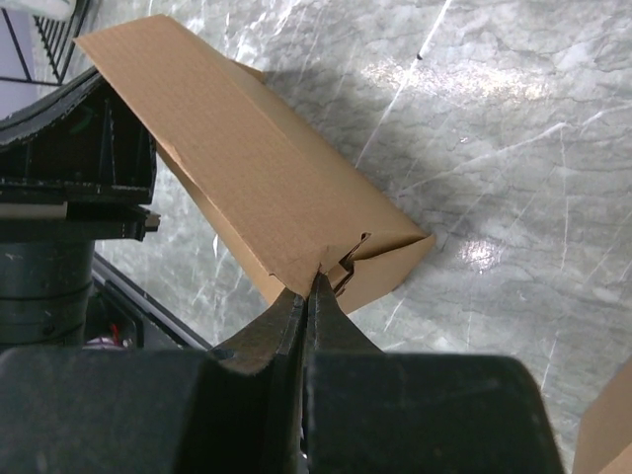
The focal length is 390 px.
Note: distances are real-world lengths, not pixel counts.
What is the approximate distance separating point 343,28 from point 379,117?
0.204ft

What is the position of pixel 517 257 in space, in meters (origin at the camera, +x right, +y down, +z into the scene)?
(0.101, 0.012, 0.200)

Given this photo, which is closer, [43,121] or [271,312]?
[271,312]

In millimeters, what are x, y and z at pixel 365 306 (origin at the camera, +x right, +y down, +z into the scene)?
(29, 50, 269)

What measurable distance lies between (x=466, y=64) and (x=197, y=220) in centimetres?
28.3

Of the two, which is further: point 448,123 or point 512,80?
point 448,123

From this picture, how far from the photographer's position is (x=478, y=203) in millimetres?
209

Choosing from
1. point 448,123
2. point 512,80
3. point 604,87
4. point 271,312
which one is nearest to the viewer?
point 271,312

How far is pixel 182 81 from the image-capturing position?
18.5cm

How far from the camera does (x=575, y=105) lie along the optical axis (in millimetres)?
173

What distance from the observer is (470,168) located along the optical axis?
8.18 inches

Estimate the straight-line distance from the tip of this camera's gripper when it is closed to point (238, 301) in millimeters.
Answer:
234

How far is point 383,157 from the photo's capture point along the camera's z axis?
241mm

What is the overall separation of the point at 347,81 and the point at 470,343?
6.98 inches

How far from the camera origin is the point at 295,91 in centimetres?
27.7

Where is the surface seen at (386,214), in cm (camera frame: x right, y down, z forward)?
(3.3, -1.0, 20.2)

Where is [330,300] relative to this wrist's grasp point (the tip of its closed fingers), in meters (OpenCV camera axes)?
(0.007, 0.000, -0.037)

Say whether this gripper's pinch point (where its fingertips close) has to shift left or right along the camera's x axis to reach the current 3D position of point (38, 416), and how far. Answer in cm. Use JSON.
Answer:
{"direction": "left", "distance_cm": 1.7}

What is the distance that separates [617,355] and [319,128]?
0.691 feet

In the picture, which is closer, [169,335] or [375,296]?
[375,296]

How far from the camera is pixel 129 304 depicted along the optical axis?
1.710 ft

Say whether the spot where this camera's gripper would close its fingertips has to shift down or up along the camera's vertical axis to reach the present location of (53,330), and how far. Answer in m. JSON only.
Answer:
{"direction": "down", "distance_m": 0.031}

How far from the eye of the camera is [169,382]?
0.032 meters

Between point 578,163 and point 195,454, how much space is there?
0.199m

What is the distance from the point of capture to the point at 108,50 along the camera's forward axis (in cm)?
19.0

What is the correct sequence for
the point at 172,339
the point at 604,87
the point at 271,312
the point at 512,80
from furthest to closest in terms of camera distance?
the point at 172,339
the point at 512,80
the point at 604,87
the point at 271,312

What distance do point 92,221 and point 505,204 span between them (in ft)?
0.688
